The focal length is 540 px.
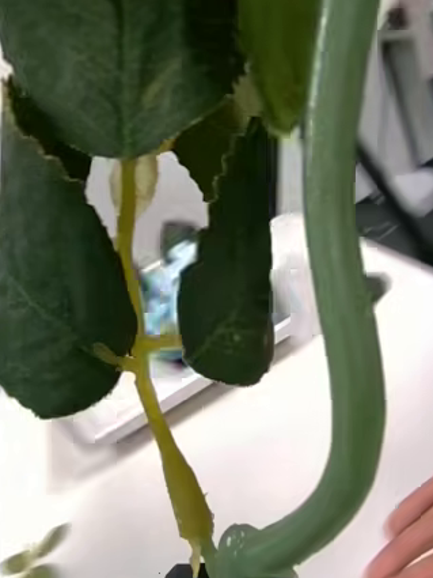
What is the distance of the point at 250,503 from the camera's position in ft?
1.844

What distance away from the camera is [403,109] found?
266.4 centimetres

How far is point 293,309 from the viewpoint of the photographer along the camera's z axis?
2.493ft

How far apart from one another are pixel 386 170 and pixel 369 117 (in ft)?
0.959

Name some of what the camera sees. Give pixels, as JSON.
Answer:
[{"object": "stem", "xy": [348, 287]}]

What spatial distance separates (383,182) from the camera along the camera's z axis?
4.067 ft

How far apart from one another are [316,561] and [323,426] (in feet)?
0.544

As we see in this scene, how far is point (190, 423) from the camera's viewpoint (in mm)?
724

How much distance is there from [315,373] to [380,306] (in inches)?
5.71

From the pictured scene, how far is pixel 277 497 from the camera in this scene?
0.555m

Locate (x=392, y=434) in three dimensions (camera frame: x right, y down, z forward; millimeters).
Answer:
(186, 154, 555)

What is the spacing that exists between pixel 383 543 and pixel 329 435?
148mm

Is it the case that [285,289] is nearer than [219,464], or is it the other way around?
[219,464]

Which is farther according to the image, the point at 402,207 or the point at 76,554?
the point at 402,207

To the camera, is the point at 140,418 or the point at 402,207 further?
the point at 402,207

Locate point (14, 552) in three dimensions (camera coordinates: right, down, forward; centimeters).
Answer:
(-26.0, 33.9, 66.6)

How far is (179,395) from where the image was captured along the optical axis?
2.410 feet

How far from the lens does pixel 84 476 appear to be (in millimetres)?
732
